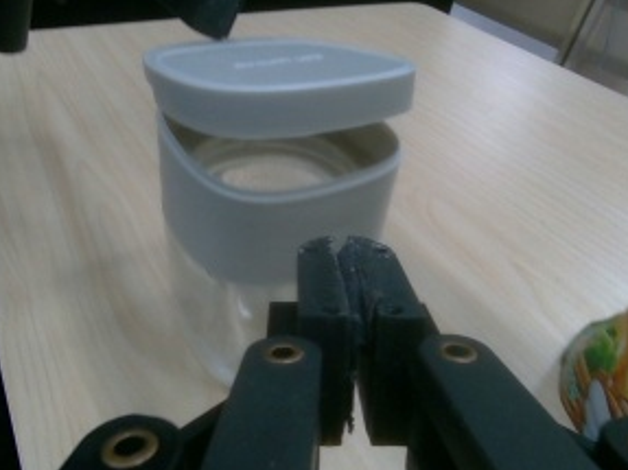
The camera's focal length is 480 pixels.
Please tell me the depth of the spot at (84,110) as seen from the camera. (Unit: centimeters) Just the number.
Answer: 34
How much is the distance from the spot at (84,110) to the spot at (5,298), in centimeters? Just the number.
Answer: 18
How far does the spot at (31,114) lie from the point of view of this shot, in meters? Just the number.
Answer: 0.33
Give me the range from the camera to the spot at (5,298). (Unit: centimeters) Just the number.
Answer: 21
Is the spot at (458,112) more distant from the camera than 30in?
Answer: no
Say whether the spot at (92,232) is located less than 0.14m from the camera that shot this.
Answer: no
